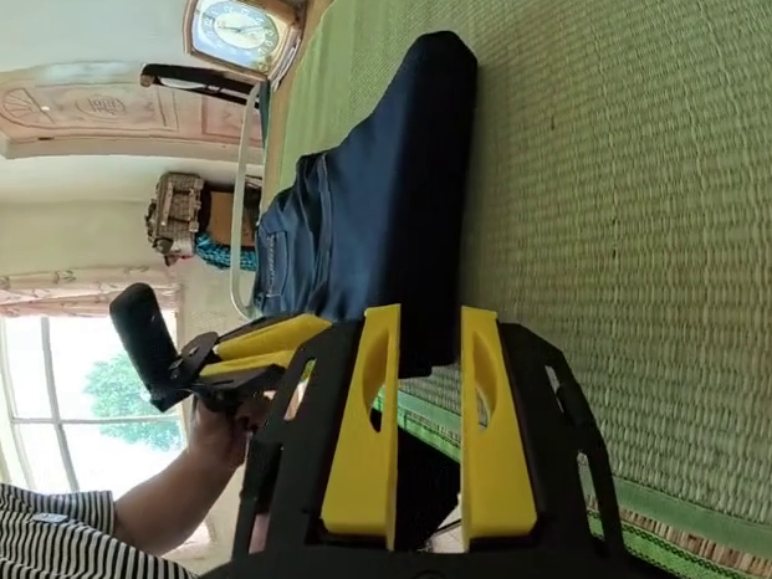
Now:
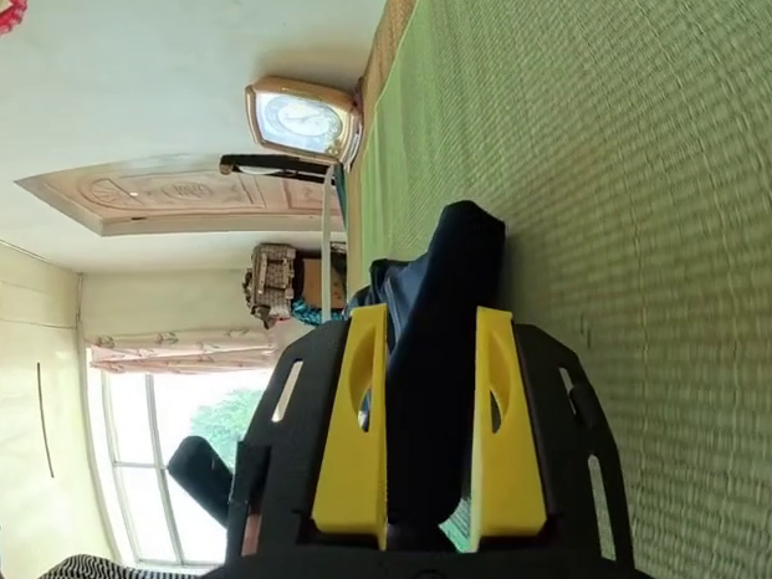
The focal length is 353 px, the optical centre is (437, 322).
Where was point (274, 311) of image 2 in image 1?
[176, 246]
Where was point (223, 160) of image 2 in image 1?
[145, 71]
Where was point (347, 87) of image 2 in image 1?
[293, 0]
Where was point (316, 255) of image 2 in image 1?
[226, 188]
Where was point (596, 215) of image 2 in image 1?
[563, 32]
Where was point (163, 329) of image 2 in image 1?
[60, 267]
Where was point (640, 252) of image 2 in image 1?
[602, 46]
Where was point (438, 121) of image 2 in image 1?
[402, 6]
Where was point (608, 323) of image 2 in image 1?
[574, 101]
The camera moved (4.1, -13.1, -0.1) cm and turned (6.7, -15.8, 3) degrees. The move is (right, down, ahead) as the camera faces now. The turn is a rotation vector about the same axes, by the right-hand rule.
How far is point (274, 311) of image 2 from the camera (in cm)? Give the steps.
In image 1: (176, 246)
Lens distortion: too large to triangulate
Estimated depth: about 305.4 cm
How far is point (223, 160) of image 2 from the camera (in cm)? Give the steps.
In image 1: (145, 71)
Lens distortion: too large to triangulate
Estimated depth: about 152.0 cm
